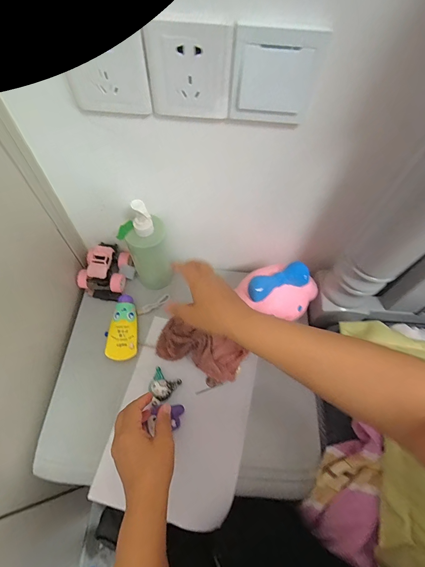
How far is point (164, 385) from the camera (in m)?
0.470
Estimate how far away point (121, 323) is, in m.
0.515
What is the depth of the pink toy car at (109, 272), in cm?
55.8
